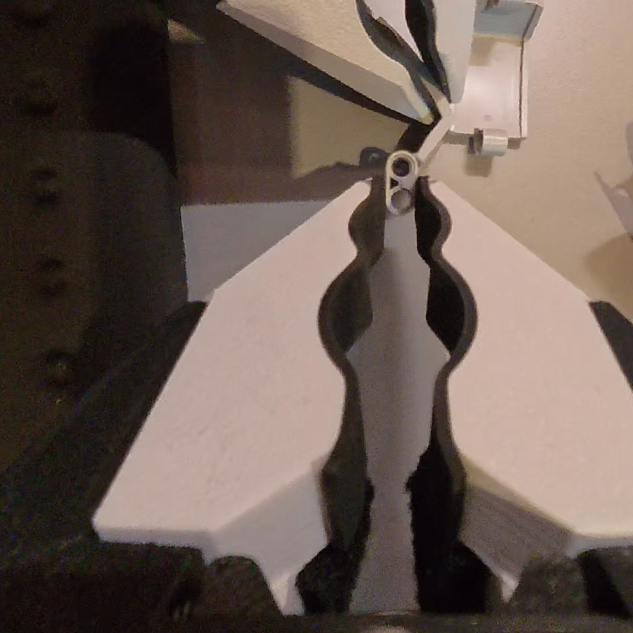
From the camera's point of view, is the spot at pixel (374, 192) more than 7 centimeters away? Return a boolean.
True
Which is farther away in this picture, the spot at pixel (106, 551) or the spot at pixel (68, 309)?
The spot at pixel (68, 309)
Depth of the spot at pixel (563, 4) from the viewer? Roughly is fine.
17 centimeters
